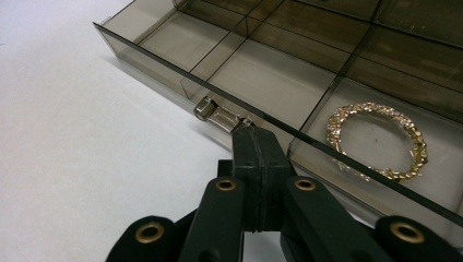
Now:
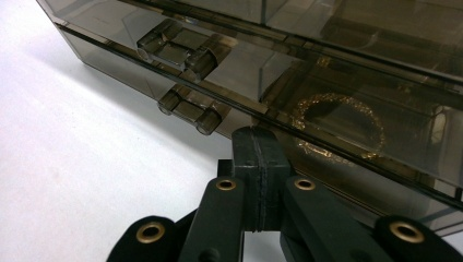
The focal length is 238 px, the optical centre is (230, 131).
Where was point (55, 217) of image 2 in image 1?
[181, 121]
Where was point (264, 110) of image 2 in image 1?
moved
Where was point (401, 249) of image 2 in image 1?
on the gripper
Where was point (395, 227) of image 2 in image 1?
on the gripper
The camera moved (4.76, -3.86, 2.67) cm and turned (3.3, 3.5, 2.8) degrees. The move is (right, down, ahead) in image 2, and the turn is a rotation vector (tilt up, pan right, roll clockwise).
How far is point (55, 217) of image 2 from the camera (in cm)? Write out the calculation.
In image 1: (181, 121)
Lens distortion: small
Without the rotation = (181, 121) rotated by (-3.3, -3.5, -2.8) degrees = (166, 137)
Shift in x = 166 - 55 = 111 px
Pixels from centre = 166 - 230 = -64 px
Depth = (focal length * move right - pixels from centre * move ahead) / shift = (238 * 4.76 - (-64) * 2.67) / 111 = (1132.88 - (-170.88)) / 111 = 1303.76 / 111 = 11.7 cm
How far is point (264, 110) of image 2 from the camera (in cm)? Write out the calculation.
In image 1: it moved, so can't triangulate
Depth by eye ~ 9.3 cm
